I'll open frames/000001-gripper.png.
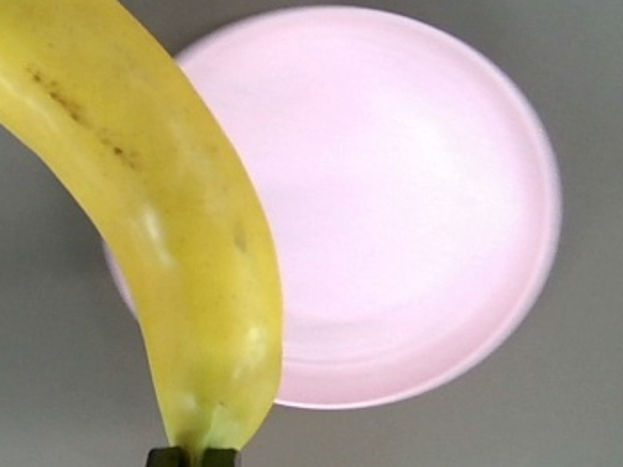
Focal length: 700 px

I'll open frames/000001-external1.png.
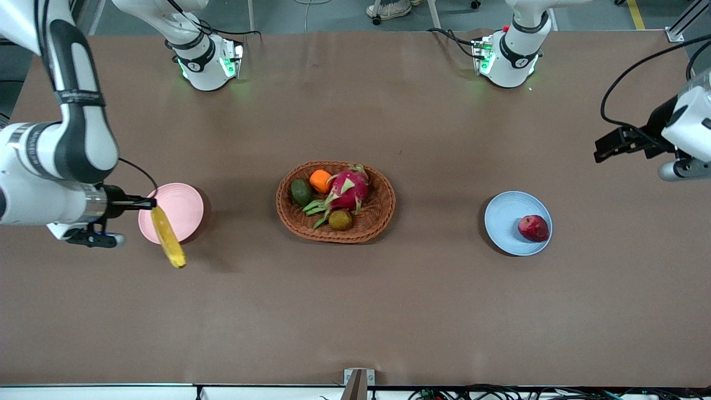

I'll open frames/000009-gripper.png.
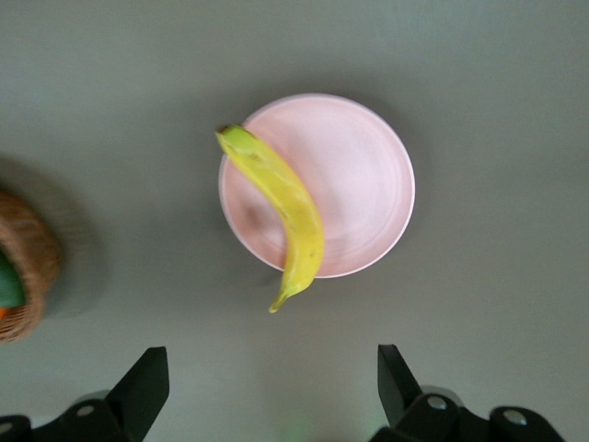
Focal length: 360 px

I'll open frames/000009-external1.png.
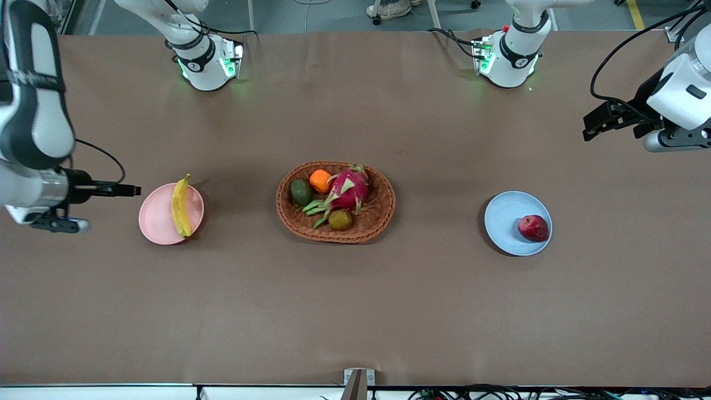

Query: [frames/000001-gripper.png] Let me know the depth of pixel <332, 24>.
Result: Around 28.2 centimetres.
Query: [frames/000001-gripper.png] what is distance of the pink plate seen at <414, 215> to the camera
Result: I'd say 33.0 centimetres.
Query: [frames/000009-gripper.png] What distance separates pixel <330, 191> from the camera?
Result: The depth is 38.2 centimetres.
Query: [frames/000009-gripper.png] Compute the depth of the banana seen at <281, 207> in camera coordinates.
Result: 34.9 centimetres or so.
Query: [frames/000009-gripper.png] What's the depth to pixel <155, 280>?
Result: 47.4 centimetres.
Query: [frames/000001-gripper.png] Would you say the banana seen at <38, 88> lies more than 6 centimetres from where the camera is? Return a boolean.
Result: true
